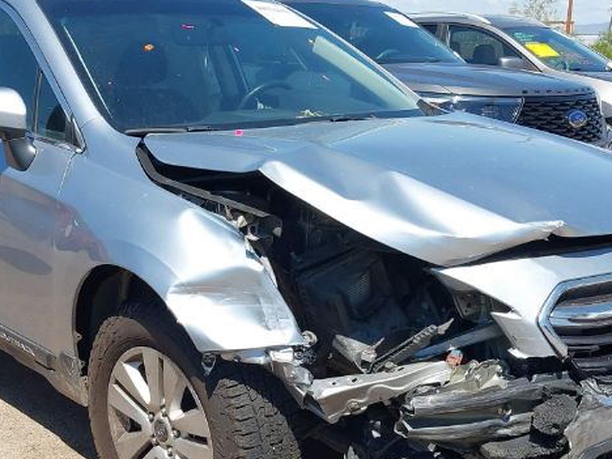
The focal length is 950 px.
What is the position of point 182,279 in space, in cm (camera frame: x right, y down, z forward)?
(-37, 15, 285)

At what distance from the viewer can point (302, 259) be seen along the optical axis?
307 cm

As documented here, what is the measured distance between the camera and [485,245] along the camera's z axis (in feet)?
8.74

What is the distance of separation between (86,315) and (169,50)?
1.17 metres

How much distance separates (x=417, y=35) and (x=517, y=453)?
7.36 m

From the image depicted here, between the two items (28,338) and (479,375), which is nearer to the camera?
(479,375)

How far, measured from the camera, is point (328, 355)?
2.96 meters

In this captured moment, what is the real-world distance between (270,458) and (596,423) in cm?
96

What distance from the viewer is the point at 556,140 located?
3795mm

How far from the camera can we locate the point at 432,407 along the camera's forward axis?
8.47ft

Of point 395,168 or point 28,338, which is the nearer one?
point 395,168

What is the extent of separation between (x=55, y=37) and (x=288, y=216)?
4.16 feet

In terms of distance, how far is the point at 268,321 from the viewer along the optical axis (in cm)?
280

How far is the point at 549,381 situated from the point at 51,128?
2.05 meters

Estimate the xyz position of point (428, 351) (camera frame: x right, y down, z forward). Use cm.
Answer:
(36, 36, 279)

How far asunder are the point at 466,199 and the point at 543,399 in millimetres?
623

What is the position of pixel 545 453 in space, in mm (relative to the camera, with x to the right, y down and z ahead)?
(661, 616, 2607)

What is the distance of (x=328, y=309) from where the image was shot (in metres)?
2.97

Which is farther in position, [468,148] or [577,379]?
[468,148]

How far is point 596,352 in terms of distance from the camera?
2.77 m

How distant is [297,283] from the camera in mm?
3024
